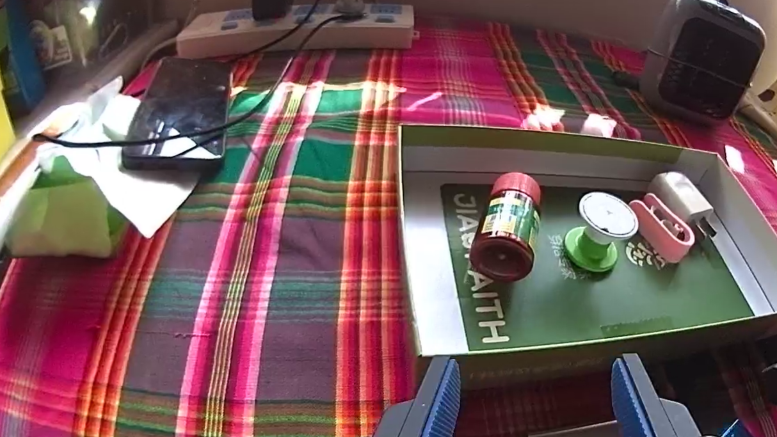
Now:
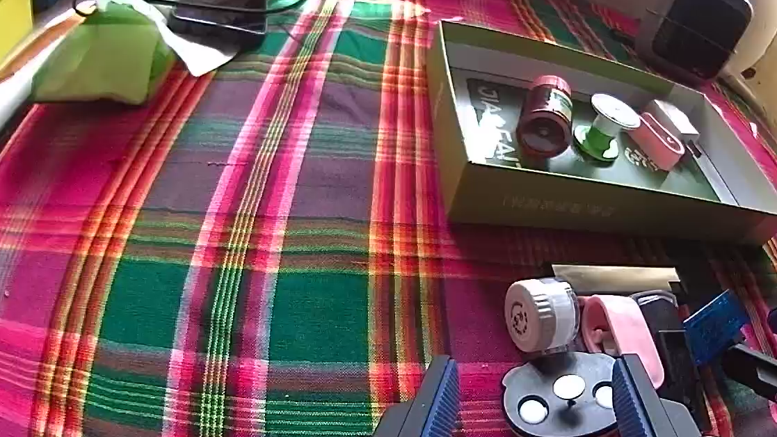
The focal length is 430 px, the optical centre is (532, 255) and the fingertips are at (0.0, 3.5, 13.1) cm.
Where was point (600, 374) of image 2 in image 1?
out of view
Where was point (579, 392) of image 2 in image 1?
out of view
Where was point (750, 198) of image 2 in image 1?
[772, 278]
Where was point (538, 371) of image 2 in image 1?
out of view
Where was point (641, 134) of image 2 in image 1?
[643, 228]
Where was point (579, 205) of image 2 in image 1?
[559, 364]
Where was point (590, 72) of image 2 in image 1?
[581, 152]
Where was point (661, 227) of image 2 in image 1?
[664, 352]
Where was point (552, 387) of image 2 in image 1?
out of view
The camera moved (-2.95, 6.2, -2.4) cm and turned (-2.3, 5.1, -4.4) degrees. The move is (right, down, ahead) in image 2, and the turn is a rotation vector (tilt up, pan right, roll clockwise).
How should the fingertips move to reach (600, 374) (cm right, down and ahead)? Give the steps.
Same point in image 1: out of view, so can't triangulate
Depth ≈ 15.1 cm
Right of the camera ≈ 2.5 cm
Down from the camera ≈ 4.3 cm
Offset = (right, down, depth) − fingertips = (2.5, 4.3, 15.1) − (0.0, 3.5, 13.1) = (2.5, 0.8, 2.0) cm
Between the fingers? no
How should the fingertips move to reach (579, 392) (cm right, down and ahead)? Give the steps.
Same point in image 1: out of view, so can't triangulate
Depth ≈ 13.4 cm
Right of the camera = (x − centre x) × depth / focal length = (579 − 532) × 13.4 / 430 = 1.5 cm
Down from the camera = (y − centre y) × depth / focal length = (392 − 255) × 13.4 / 430 = 4.3 cm
Offset = (right, down, depth) − fingertips = (1.5, 4.3, 13.4) − (0.0, 3.5, 13.1) = (1.5, 0.8, 0.3) cm
Between the fingers? maybe
